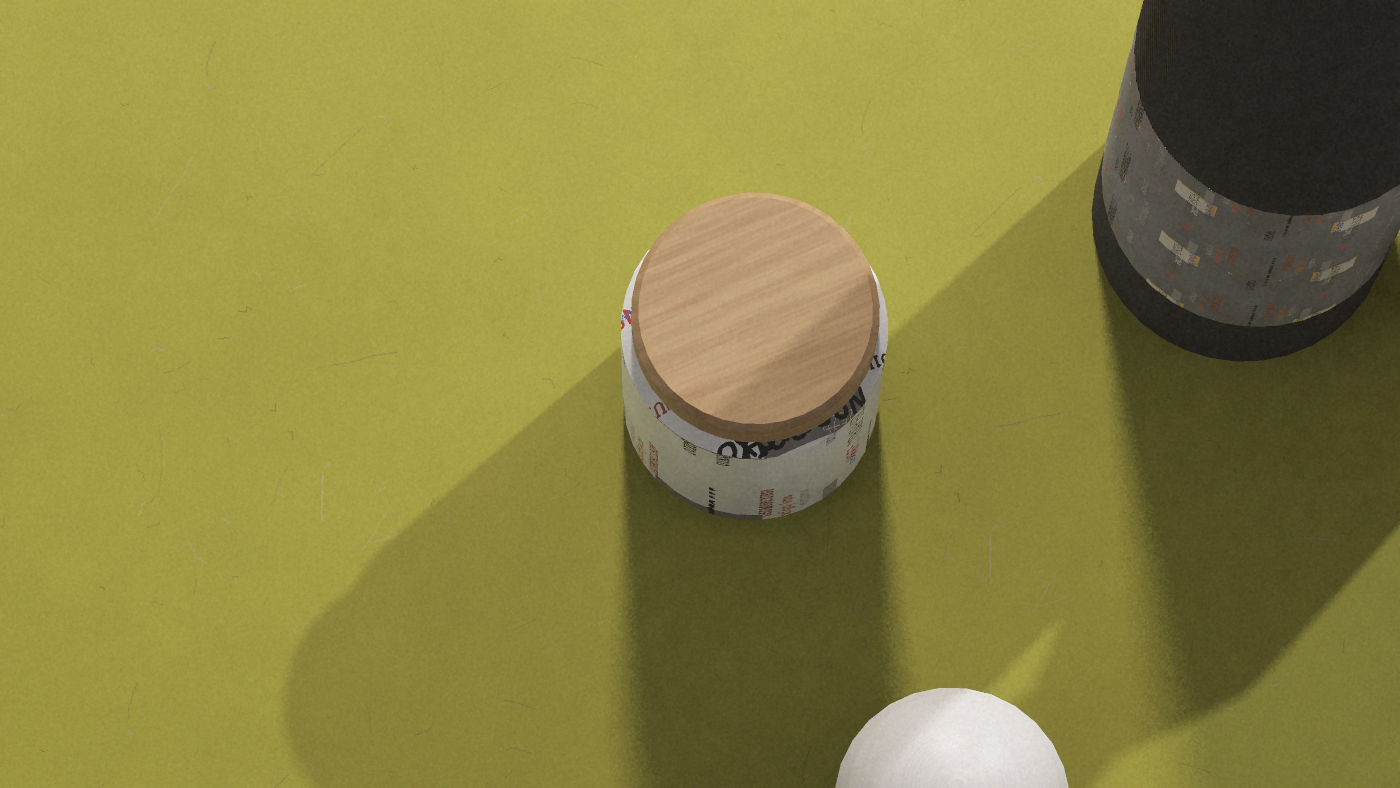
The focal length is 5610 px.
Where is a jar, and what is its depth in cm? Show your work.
Pixel: (752, 356)
Opposite edges: (621, 356), (885, 356)
Apparent size = 885 - 621 = 264 px
Actual size: about 7.3 cm
Depth = focal length * actual size / apparent size = 5610 * 7.3 / 264 = 155.1 cm
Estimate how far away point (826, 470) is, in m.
1.60
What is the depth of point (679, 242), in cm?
155.2
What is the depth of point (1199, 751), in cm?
162.2
